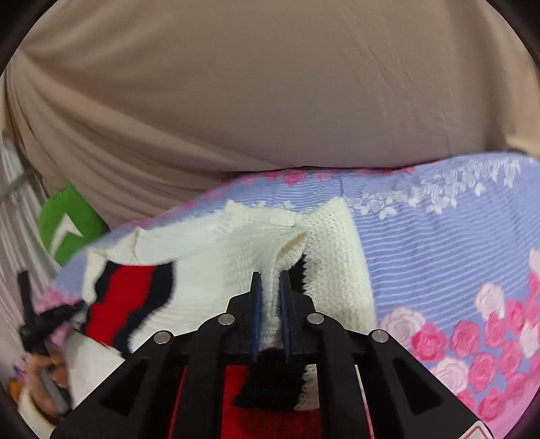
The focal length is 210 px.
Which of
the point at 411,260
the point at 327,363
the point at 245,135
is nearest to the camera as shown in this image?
the point at 327,363

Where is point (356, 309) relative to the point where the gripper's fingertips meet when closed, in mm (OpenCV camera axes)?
(65, 26, 12)

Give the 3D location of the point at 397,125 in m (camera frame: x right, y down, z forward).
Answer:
(0.144, -0.114, 0.182)

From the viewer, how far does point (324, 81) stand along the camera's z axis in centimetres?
16.7

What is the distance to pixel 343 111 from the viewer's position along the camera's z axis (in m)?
0.187

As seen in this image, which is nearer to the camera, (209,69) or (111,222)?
(209,69)

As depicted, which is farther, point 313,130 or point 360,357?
point 313,130

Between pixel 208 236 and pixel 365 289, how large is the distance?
0.632 feet

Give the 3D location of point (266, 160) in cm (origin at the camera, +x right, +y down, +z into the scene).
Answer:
(-0.4, -8.9, 26.9)

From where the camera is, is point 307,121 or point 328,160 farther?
point 328,160

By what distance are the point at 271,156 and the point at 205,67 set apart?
14.1 centimetres

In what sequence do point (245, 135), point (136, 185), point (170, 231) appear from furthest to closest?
point (136, 185) > point (170, 231) > point (245, 135)

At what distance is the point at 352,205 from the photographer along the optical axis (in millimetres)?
231

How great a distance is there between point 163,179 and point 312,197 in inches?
9.75

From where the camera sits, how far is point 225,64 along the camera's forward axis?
16.5 cm

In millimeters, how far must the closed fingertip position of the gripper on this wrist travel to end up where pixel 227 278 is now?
86

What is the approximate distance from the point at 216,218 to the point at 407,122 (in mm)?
269

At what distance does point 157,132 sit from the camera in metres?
0.234

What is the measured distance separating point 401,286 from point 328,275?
0.066 metres

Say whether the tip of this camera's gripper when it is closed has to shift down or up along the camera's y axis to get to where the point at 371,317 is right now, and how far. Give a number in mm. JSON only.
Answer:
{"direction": "down", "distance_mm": 31}

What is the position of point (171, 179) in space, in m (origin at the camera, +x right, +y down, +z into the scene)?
(-0.165, -0.081, 0.319)

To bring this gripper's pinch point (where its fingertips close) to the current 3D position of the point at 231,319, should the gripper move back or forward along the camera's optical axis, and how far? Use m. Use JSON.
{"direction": "back", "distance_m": 0.041}

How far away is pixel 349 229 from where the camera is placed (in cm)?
19.0

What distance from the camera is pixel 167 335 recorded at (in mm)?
75

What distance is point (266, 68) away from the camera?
16.5 centimetres

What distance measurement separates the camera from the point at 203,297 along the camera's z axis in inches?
7.99

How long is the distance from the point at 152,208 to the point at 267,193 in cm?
29.2
